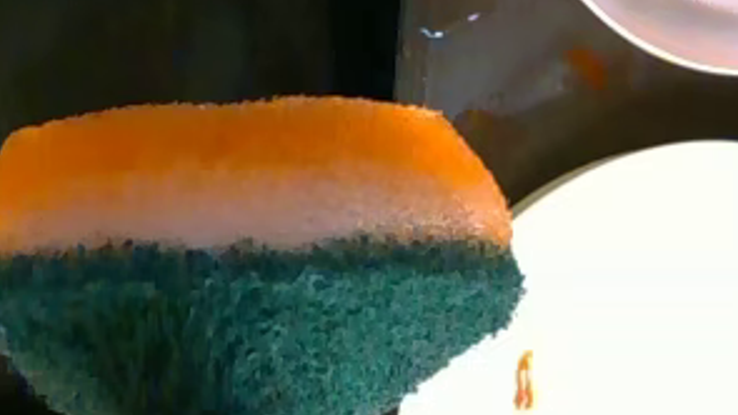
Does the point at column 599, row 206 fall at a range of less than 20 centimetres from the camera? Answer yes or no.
no
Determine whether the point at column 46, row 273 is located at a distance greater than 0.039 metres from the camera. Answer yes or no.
yes
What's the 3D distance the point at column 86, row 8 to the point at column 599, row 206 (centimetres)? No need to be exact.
18 centimetres or so.
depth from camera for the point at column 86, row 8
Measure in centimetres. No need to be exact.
Roughly 22 centimetres.
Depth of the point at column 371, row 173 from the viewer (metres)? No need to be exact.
It's roughly 0.07 metres from the lens.
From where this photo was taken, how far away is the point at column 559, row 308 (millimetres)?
Roughly 299 millimetres from the viewpoint.
